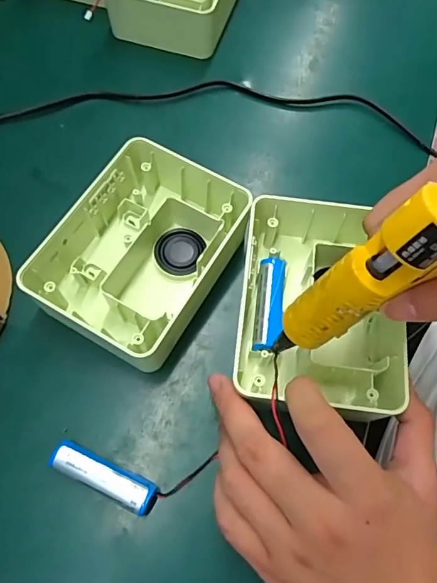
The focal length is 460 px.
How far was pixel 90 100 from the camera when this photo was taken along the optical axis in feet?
1.345

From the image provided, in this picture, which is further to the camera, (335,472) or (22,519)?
(22,519)

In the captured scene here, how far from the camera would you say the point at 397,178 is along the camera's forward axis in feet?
1.262

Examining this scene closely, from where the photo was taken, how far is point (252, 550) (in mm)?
247

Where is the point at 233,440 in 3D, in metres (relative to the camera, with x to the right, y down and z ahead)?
(0.009, 0.083, 0.258)

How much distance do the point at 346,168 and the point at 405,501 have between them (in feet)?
0.860

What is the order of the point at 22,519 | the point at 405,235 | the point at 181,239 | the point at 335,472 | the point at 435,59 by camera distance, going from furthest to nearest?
the point at 435,59
the point at 181,239
the point at 22,519
the point at 335,472
the point at 405,235

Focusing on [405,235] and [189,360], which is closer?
[405,235]

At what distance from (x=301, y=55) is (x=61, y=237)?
29.6 centimetres

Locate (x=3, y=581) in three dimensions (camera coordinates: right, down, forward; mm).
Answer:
(-126, 170, 270)

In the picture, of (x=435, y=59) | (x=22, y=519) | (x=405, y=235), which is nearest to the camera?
(x=405, y=235)

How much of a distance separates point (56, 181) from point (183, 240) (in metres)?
0.121

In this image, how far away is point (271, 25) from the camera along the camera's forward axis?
462mm

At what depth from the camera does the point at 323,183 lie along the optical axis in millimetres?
385

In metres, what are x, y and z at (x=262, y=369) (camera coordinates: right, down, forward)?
(0.031, 0.054, 0.319)

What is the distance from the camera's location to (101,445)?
0.989ft

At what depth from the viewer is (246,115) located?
16.16 inches

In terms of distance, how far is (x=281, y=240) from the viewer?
0.361m

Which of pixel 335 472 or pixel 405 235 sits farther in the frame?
pixel 335 472

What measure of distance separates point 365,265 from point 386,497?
0.380ft

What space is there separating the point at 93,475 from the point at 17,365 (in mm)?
98

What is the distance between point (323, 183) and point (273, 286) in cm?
11.9

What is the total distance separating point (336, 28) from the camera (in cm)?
46.0
